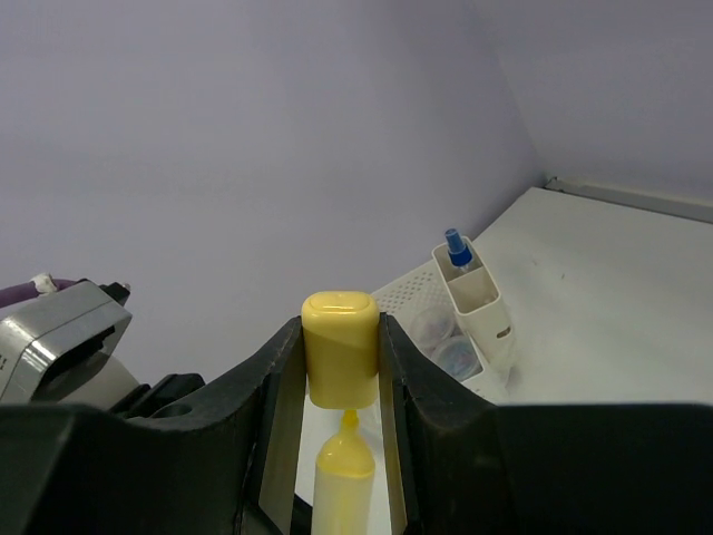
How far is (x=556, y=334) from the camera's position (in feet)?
1.650

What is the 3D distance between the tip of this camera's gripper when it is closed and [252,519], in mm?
81

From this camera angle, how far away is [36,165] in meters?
0.466

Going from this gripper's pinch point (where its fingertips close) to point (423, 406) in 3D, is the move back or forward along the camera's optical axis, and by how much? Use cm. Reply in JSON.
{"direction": "back", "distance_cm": 7.3}

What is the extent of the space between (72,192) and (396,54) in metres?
0.434

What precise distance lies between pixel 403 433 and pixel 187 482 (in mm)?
29

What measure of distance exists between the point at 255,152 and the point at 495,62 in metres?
0.384

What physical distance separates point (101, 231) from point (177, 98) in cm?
17.8

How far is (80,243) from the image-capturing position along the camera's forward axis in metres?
0.506

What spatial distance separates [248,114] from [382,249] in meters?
0.269

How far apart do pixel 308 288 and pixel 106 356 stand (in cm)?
45.6

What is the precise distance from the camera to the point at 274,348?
11.4 centimetres

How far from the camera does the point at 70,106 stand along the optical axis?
463 millimetres

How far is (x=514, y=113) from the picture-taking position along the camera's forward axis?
2.275 ft

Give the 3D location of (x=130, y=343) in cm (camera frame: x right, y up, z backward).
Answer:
(-29.3, -9.4, -56.2)

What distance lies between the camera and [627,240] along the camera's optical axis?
541 mm

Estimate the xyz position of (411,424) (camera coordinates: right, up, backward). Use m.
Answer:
(0.008, -0.022, -0.064)

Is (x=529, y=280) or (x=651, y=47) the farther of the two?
(x=529, y=280)

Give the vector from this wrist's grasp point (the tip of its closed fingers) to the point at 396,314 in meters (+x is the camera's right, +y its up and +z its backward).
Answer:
(0.057, -0.041, -0.458)

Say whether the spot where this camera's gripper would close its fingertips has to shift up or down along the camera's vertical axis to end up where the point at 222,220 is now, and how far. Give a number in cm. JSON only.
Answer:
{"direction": "up", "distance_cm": 8.4}

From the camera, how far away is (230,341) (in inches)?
24.27

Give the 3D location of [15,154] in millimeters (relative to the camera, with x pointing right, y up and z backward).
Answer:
(-361, 122, -457)

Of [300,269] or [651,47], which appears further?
[300,269]

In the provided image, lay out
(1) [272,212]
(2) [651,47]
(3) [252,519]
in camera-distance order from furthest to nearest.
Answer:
(1) [272,212] > (2) [651,47] > (3) [252,519]

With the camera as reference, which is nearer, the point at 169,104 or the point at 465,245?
the point at 465,245

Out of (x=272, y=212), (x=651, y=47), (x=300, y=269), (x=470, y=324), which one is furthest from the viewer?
(x=300, y=269)

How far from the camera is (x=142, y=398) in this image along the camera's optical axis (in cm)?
19.3
